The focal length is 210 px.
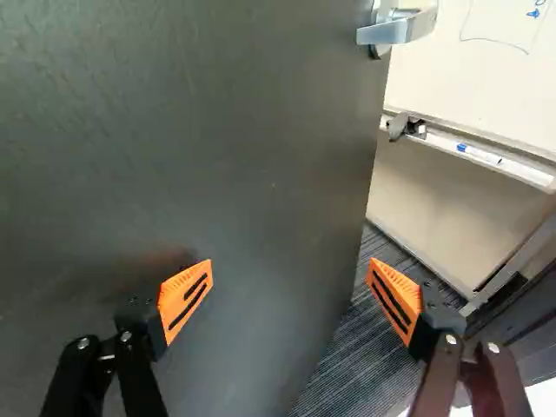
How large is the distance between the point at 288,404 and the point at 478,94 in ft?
3.730

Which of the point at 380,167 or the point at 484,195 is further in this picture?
the point at 380,167

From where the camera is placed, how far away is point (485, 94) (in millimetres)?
546

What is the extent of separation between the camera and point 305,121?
22.2 cm

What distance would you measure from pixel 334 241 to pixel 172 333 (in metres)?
0.366

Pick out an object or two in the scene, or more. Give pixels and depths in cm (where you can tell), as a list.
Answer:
- door panel (191, 130)
- marker tray (495, 156): 56.5 cm
- handle (400, 29): 20.7 cm
- whiteboard (486, 78): 52.7 cm

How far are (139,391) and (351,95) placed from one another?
344 millimetres

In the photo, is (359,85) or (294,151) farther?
(359,85)

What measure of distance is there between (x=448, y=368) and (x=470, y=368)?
0.024 metres

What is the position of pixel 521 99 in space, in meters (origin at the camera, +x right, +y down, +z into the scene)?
(0.574, -0.290, 0.485)

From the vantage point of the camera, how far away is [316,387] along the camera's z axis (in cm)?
79.4

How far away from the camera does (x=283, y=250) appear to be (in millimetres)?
293

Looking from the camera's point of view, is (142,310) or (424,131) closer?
(142,310)

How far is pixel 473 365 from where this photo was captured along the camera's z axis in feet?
0.326

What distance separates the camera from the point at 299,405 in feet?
2.498

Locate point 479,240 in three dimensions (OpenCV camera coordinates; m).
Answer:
(0.774, 0.088, 0.820)

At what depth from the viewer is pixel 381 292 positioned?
0.159 meters

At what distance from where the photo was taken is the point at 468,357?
0.100 metres
